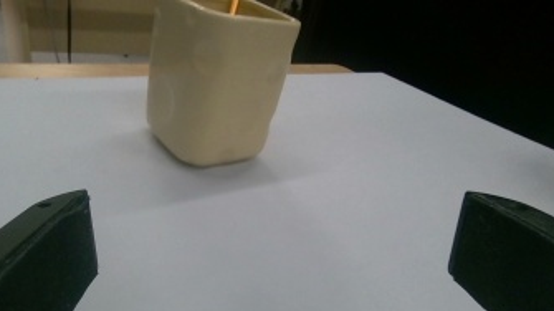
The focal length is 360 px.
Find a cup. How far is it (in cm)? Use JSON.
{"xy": [220, 53], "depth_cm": 22.1}
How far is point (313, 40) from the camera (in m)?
1.50
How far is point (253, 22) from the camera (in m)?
0.22
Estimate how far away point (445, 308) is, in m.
0.21
